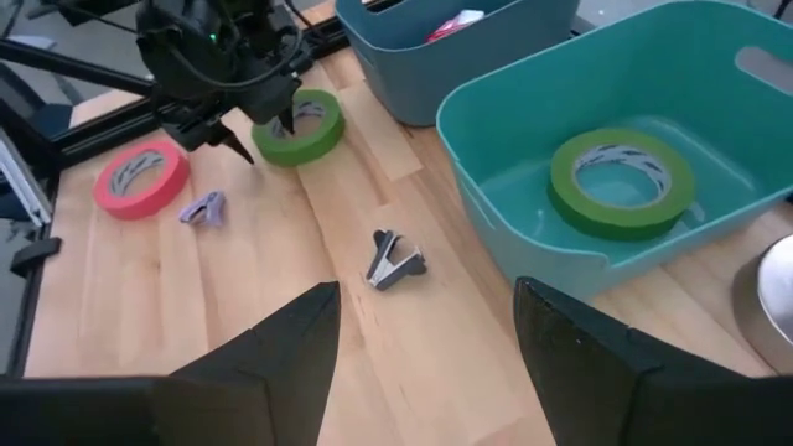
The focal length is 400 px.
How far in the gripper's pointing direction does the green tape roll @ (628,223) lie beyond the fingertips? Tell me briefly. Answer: That'd be 22 cm.
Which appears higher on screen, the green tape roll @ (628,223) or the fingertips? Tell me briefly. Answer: The green tape roll @ (628,223) is higher in the image.
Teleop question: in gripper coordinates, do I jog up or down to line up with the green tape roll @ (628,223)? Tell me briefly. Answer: Shift down.
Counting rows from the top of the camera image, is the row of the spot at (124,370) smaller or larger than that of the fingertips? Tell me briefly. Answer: The row number is larger for the spot at (124,370).
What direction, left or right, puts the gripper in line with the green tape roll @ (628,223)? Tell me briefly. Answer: Right!
